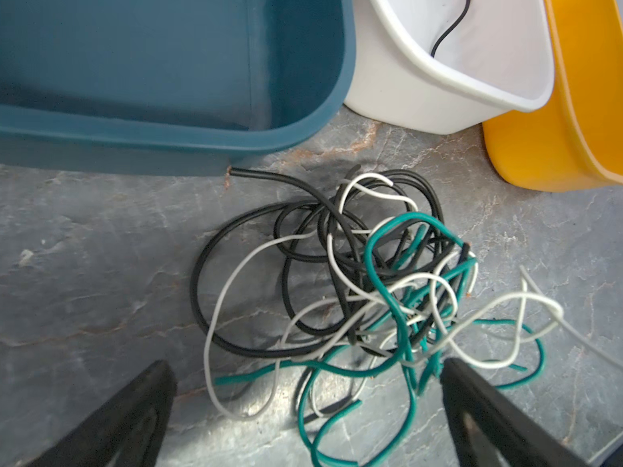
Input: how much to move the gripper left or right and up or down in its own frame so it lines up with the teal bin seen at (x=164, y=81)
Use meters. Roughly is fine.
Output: 0.07 m left, 0.09 m up
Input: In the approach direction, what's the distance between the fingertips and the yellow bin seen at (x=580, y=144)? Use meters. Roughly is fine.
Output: approx. 0.13 m
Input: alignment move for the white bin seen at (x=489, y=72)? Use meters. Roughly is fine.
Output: 0.15 m right, 0.09 m up
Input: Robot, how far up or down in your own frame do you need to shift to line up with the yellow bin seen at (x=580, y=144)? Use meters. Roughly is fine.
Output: 0.05 m up
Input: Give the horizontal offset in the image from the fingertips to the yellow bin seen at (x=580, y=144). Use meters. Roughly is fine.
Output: 0.20 m right
